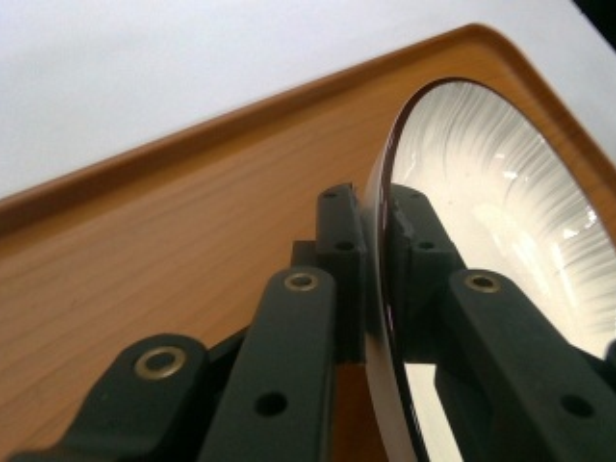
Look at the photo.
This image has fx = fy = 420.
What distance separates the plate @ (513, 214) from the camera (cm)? 19.5 cm
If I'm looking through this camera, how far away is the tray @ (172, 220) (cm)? 13.8 cm
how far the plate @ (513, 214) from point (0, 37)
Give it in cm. 21.2 cm
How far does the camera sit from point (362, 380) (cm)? 14.1 cm
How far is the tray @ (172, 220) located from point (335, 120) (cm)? 8.5 cm
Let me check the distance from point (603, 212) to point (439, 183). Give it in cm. 14.2 cm
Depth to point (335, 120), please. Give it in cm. 18.3 cm
